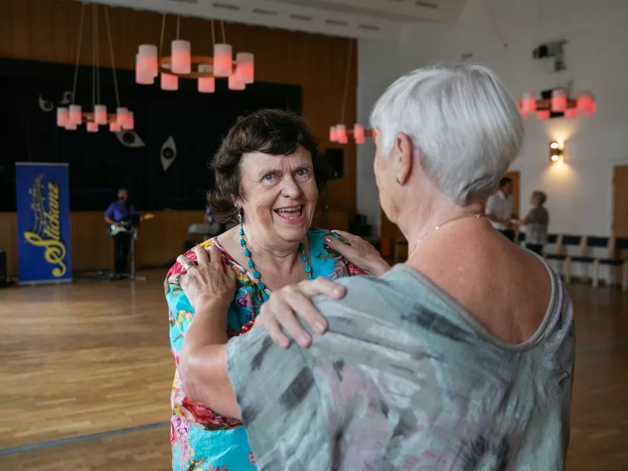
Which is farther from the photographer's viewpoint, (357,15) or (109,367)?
(357,15)

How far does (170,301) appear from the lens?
142 cm

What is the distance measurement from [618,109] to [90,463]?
379 inches

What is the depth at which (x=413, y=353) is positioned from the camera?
75 centimetres

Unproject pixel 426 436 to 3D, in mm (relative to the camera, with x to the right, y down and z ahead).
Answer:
(139, 249, 769)

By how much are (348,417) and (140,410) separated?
3.74m

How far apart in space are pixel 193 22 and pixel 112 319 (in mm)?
8611

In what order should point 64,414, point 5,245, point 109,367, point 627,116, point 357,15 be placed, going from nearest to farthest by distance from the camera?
point 64,414 < point 109,367 < point 627,116 < point 5,245 < point 357,15

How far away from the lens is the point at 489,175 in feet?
2.77

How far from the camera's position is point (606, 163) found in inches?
404

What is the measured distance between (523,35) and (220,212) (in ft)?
36.5

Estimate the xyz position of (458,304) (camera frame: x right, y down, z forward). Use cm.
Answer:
(18, 9, 77)

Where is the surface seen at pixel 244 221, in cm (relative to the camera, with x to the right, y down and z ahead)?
(-19, -4, 171)

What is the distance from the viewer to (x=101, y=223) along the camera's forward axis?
41.3 feet

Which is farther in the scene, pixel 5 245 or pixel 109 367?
pixel 5 245

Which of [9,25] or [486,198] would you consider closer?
[486,198]

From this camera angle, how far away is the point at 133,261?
1113 cm

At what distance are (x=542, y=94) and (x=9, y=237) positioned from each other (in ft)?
33.1

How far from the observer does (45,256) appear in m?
10.3

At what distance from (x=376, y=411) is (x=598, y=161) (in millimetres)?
10807

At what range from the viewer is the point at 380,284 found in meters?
0.78

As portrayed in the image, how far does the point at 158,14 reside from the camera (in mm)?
13353

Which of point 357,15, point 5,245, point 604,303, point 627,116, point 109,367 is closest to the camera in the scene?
point 109,367
